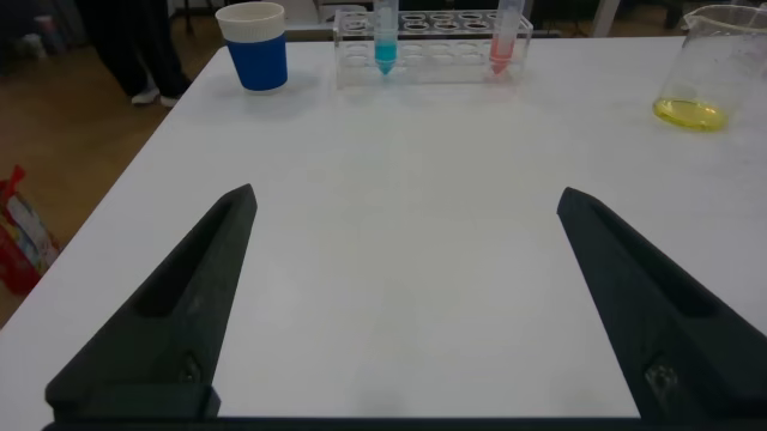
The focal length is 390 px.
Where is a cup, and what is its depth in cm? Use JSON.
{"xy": [252, 22], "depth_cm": 41.8}
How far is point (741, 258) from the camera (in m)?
0.288
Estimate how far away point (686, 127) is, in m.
0.420
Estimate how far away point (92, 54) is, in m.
2.520
